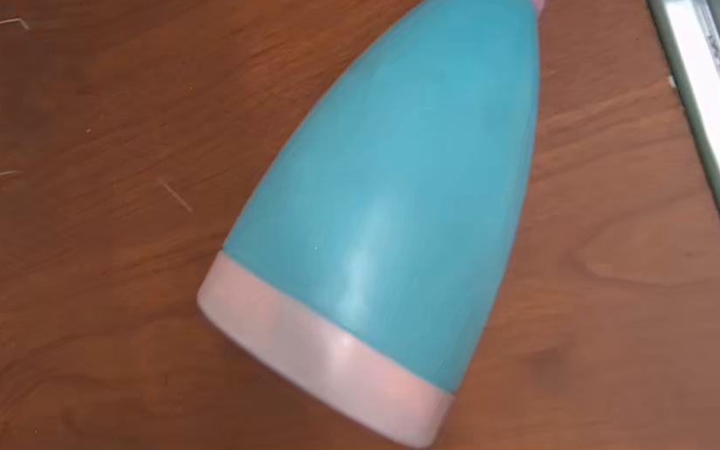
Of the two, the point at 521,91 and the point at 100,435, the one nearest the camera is the point at 521,91.
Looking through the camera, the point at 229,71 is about 262 mm away.
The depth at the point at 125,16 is 277 mm.
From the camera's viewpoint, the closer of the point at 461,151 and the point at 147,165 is the point at 461,151.
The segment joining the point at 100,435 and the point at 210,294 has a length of 156 mm.
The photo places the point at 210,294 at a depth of 169 mm.
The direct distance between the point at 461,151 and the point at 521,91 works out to 32 mm.
